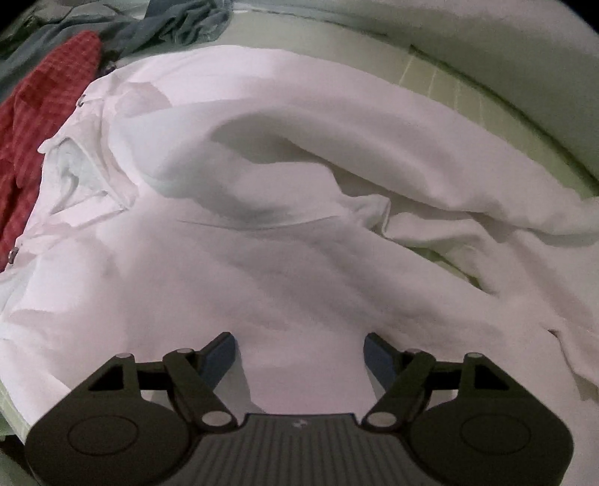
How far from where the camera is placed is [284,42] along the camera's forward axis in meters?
0.25

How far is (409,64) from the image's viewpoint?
0.25 m

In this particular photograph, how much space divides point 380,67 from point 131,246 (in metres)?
0.30

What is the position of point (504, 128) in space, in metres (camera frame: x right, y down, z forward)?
(0.256, -0.172, 0.234)

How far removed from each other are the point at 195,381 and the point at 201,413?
0.057 feet

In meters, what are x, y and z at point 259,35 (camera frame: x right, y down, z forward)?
(-0.042, -0.289, 0.254)

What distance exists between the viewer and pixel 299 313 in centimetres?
14.3

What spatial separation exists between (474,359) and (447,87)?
12.68 inches

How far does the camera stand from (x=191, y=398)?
6.7 cm

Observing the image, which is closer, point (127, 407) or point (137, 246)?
point (127, 407)

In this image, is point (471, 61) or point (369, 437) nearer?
point (369, 437)

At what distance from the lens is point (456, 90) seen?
0.24 metres

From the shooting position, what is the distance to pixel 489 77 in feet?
0.84

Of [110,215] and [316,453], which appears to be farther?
[110,215]

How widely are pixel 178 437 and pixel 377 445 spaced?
4.4 cm

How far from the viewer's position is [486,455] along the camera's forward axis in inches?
1.50

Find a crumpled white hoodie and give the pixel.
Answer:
(299, 231)

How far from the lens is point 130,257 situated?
151 millimetres
